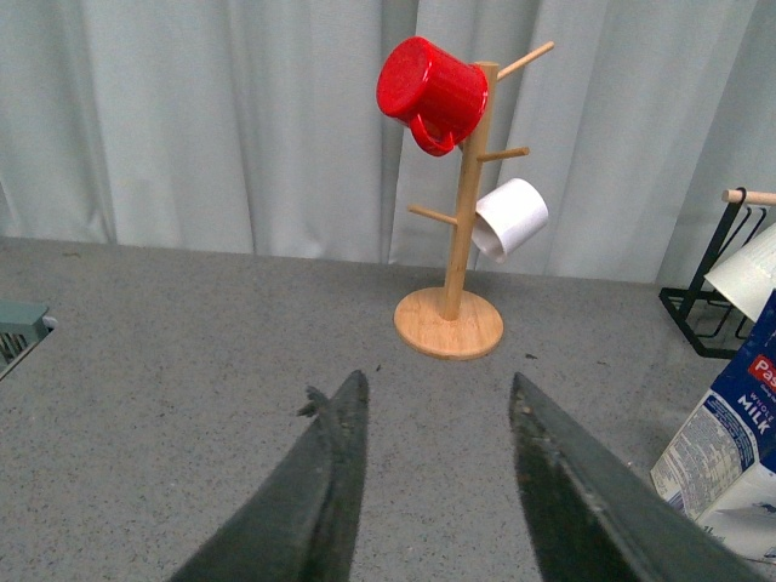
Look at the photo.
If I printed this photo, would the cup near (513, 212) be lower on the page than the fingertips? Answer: No.
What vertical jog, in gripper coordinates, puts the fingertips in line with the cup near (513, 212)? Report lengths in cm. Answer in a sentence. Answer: It's 10.5 cm down in the gripper's frame.
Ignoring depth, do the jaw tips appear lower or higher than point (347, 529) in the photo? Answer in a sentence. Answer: The jaw tips are higher in the photo.
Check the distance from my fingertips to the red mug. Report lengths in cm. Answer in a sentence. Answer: I'd put it at 33.4 cm.
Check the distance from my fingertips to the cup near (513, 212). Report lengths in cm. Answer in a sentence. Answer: I'd put it at 43.3 cm.
